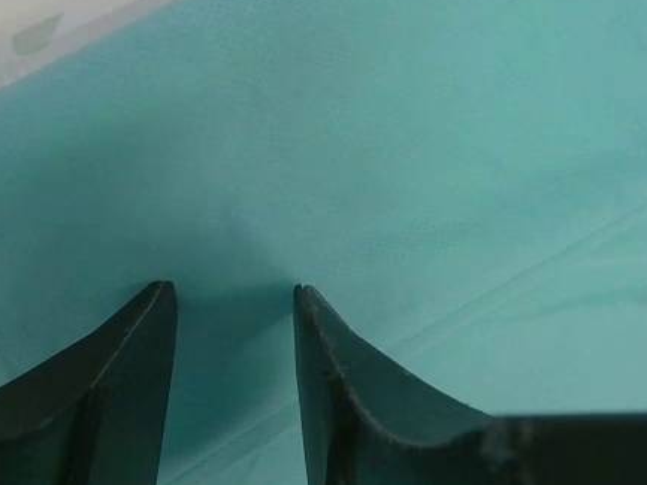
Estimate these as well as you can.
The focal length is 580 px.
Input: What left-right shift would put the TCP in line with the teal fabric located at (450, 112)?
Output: right: 5.9 cm
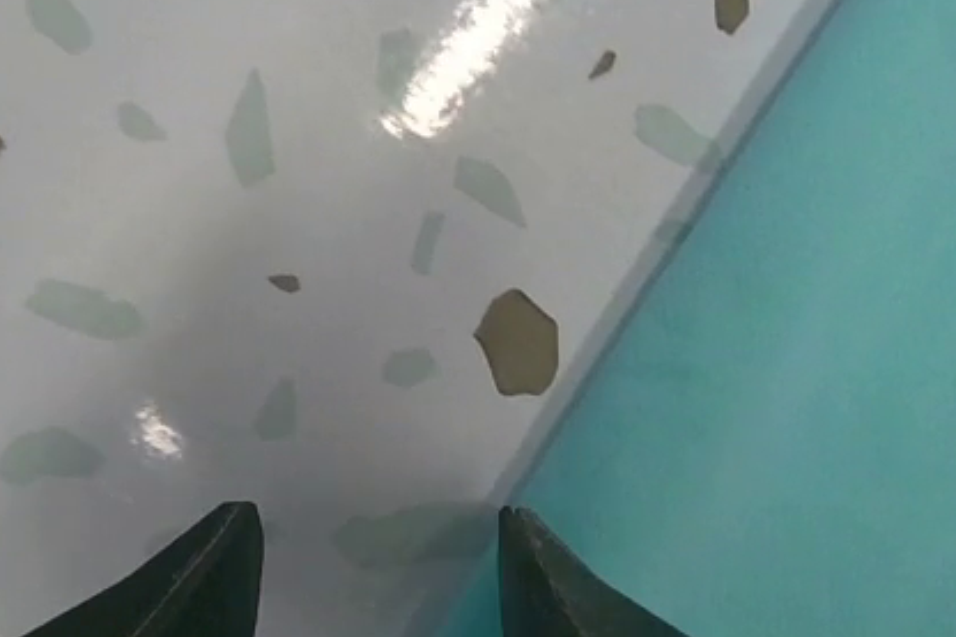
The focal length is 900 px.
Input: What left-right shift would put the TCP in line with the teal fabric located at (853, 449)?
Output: right: 8.7 cm
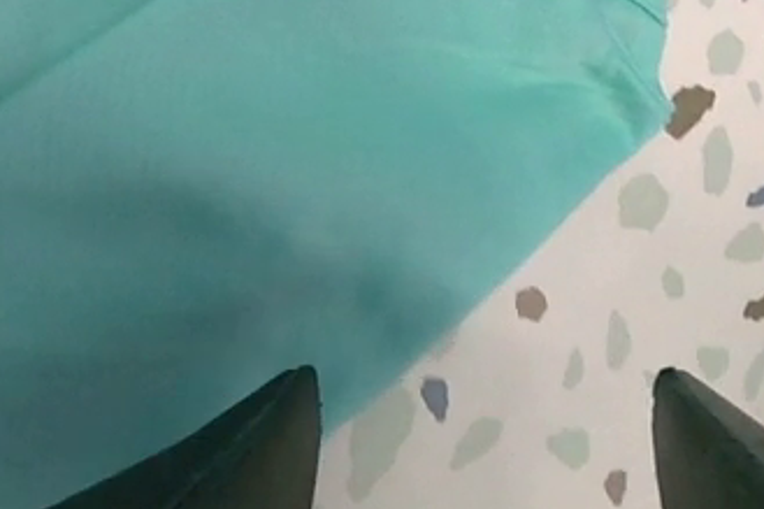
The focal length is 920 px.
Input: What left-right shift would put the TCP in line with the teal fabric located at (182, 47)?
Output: left: 4.8 cm
